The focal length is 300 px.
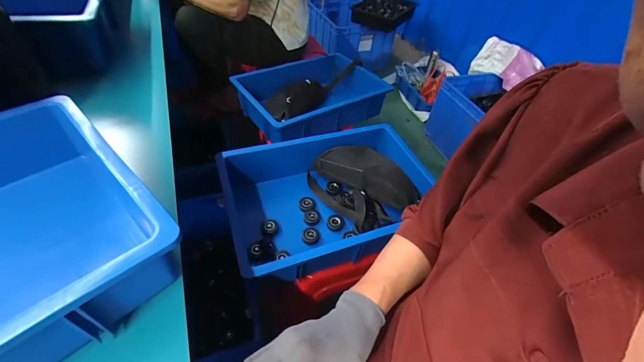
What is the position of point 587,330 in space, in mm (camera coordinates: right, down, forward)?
(124, 70, 141)

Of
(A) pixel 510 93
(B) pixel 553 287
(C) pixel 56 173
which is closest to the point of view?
(B) pixel 553 287

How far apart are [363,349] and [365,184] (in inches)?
16.03

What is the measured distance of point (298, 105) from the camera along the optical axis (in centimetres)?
94.4

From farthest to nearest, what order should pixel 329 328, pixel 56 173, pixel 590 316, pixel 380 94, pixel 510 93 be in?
pixel 380 94, pixel 56 173, pixel 329 328, pixel 510 93, pixel 590 316

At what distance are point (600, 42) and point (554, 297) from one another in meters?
1.855

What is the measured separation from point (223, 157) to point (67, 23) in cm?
33.6

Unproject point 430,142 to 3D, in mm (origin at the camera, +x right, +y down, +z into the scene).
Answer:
(564, -197, 1562)

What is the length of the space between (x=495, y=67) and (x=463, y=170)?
63.68 inches

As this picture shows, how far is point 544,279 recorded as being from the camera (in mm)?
191

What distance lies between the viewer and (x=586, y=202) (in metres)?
0.150

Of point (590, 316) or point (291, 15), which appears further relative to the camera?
point (291, 15)

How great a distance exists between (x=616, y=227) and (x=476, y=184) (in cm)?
13.5

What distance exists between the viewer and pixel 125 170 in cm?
32.2

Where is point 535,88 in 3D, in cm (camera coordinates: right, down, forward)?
(16.2, -7.0, 22.9)

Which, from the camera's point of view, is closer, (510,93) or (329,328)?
(510,93)

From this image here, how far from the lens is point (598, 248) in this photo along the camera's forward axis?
0.146m

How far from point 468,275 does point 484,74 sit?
1.638 m

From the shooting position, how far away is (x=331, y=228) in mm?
681

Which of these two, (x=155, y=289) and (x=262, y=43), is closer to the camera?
(x=155, y=289)

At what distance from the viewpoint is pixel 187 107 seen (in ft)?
3.623

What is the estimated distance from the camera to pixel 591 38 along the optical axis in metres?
1.433

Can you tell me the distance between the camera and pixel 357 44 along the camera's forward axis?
6.796ft
